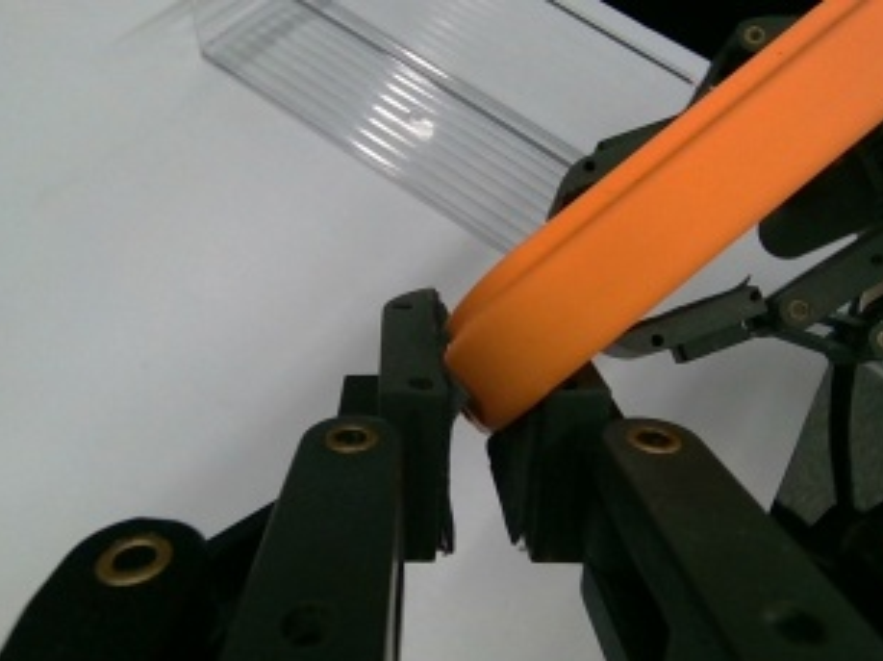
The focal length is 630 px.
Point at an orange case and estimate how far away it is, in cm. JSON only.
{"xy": [864, 50], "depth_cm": 8.1}
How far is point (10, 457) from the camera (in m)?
0.248
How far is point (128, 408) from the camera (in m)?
0.264
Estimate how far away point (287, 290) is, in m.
0.302
